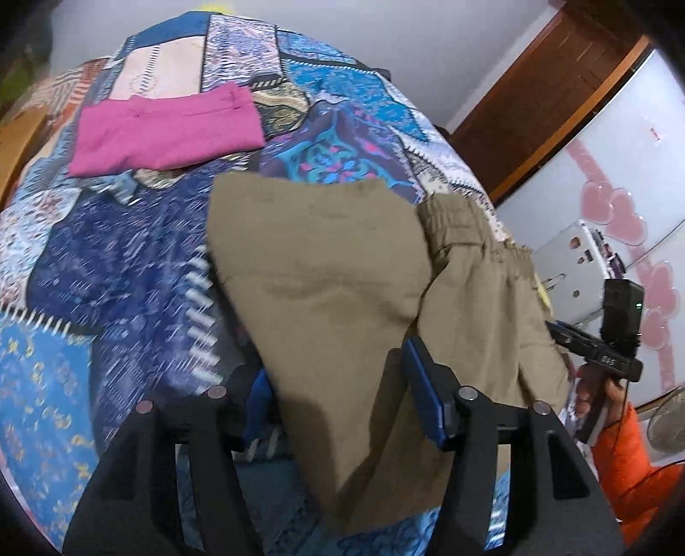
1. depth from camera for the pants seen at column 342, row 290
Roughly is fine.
12 cm
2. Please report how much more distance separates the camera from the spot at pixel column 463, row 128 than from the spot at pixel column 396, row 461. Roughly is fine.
182 cm
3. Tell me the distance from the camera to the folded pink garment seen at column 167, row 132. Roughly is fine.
23 cm
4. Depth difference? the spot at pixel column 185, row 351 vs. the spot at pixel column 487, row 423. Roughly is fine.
5 cm
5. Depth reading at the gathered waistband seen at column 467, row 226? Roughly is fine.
17 cm
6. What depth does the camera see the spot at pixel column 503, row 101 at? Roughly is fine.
151 cm
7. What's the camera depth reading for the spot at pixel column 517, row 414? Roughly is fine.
6 cm
